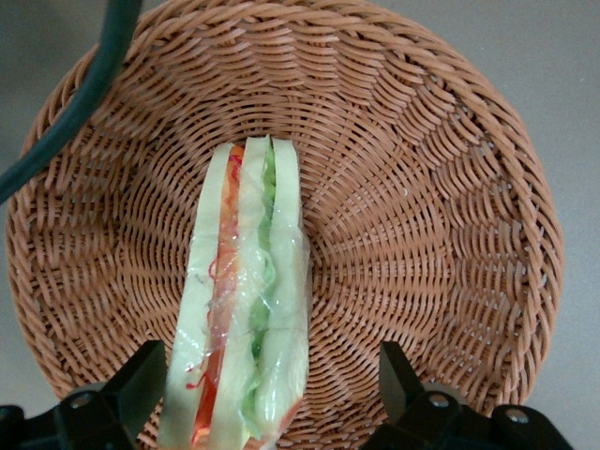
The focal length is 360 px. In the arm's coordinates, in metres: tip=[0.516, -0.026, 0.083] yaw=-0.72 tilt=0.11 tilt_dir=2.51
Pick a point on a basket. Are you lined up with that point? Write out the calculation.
Basket: at (441, 187)
Spot straight below the gripper: (275, 346)
Error right in the image ≈ 0.086 m
Error up in the image ≈ 0.066 m
Image right, in the arm's axes = (cos(yaw), sin(yaw)) = (cos(-0.72), sin(-0.72)) = (0.752, -0.659)
Image up, in the arm's axes = (-sin(yaw), cos(yaw)) = (0.659, 0.752)
Move = error right * image right + error up * image up = 0.086 * (0.752, -0.659) + 0.066 * (0.659, 0.752) = (0.108, -0.007) m
Target = tip + move = (0.516, -0.026) + (0.108, -0.007) = (0.624, -0.033) m
Length of the move = sqrt(0.108^2 + (-0.007)^2) = 0.108 m
Lined up (within 0.02 m)? 0.108 >= 0.02, so no
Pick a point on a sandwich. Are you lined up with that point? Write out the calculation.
Sandwich: at (246, 310)
Spot straight below the gripper: (275, 346)
Error right in the image ≈ -0.008 m
Error up in the image ≈ 0.025 m
Image right, in the arm's axes = (cos(yaw), sin(yaw)) = (cos(-0.72), sin(-0.72)) = (0.752, -0.659)
Image up, in the arm's axes = (-sin(yaw), cos(yaw)) = (0.659, 0.752)
Move = error right * image right + error up * image up = -0.008 * (0.752, -0.659) + 0.025 * (0.659, 0.752) = (0.010, 0.024) m
Target = tip + move = (0.516, -0.026) + (0.010, 0.024) = (0.526, -0.002) m
Length of the move = sqrt(0.010^2 + 0.024^2) = 0.026 m
Lined up (within 0.02 m)? 0.026 >= 0.02, so no
